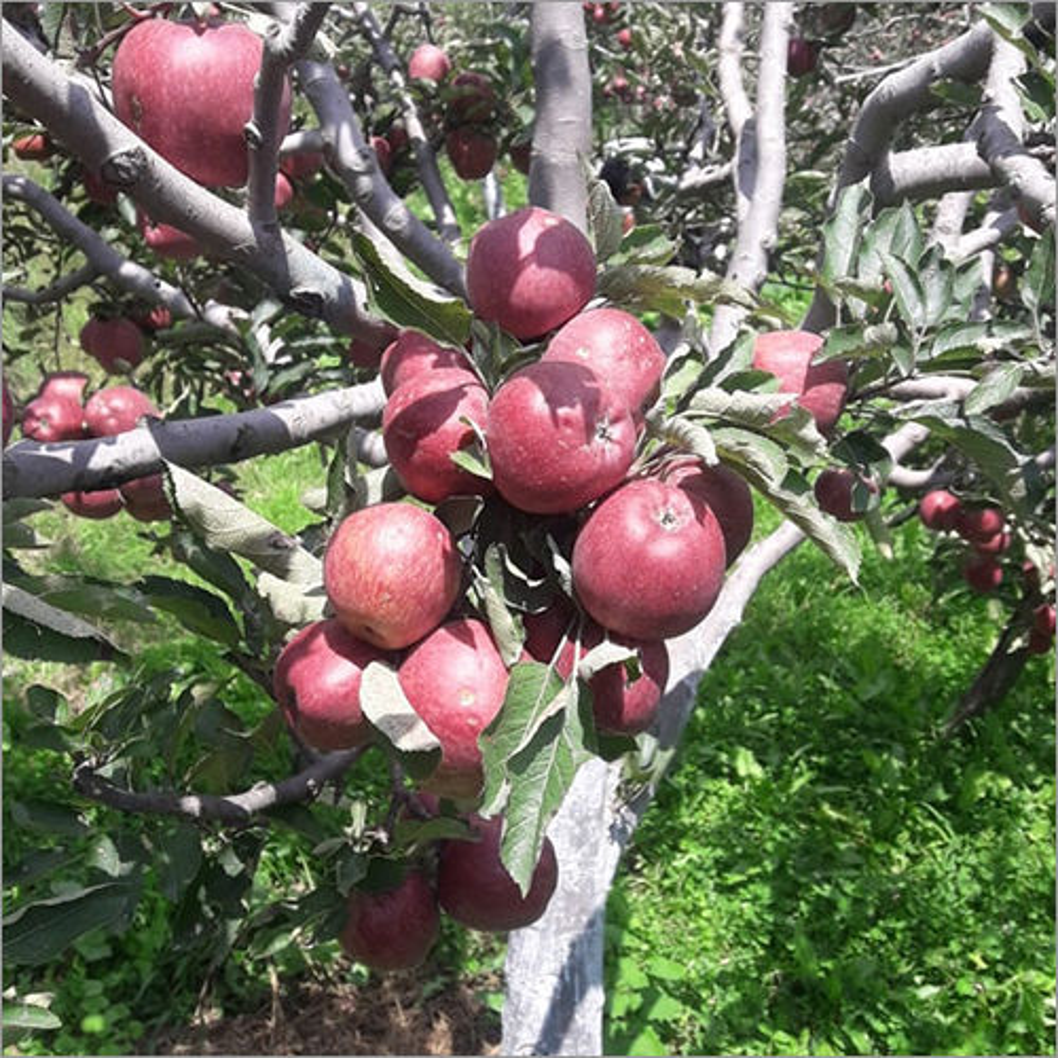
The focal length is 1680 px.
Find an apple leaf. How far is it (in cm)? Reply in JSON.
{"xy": [542, 783], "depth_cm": 68.2}
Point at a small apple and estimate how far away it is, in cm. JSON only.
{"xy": [455, 699], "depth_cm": 70.0}
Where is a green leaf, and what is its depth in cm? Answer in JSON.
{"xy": [409, 295], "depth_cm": 73.0}
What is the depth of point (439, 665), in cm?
70.8
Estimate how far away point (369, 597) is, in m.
0.702
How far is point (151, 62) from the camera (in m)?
0.840
